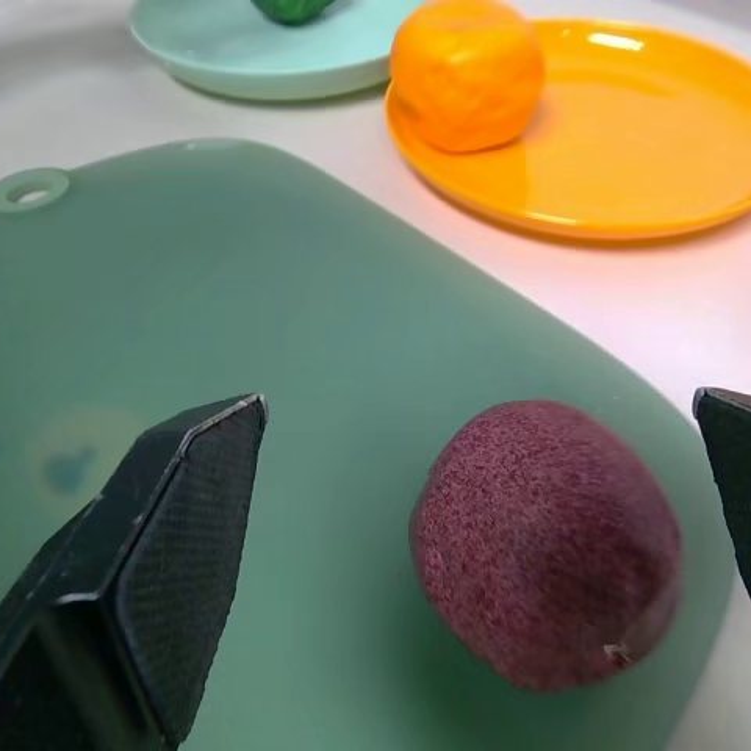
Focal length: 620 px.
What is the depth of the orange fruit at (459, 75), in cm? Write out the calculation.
True size ≈ 6.9 cm
Opposite edges: (391, 75), (543, 75)
Size in pixels = 543 - 391 = 152 px
Distance from the camera = focal length · true size / size in pixels = 620 · 6.9 / 152 = 28.1 cm
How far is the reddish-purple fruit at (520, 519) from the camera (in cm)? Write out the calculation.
True size ≈ 6.0 cm
Opposite edges: (447, 446), (650, 650)
Size in pixels = √((650 - 447)² + (650 - 446)²) = 288 px
Distance from the camera = focal length · true size / size in pixels = 620 · 6.0 / 288 = 12.9 cm
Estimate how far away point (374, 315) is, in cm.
22.6
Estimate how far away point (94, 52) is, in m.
0.39
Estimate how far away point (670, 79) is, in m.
0.33
